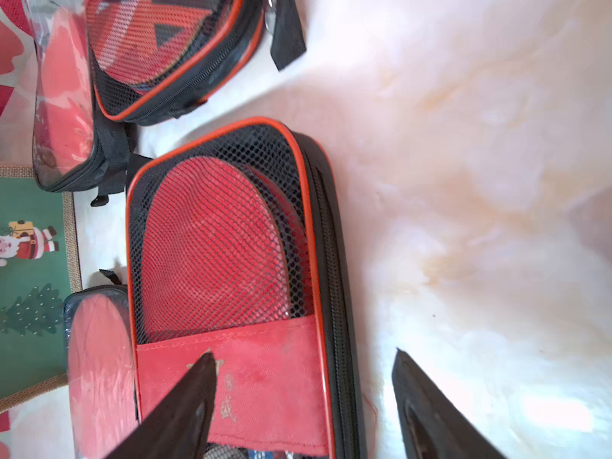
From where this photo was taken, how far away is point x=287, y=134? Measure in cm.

roughly 11.6 centimetres

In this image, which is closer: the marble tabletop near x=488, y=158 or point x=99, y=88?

the marble tabletop near x=488, y=158

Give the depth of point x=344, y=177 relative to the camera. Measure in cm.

roughly 14.0 centimetres

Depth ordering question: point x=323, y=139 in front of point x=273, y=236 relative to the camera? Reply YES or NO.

NO

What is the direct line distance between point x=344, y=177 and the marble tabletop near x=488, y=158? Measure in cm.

roughly 6.4 centimetres

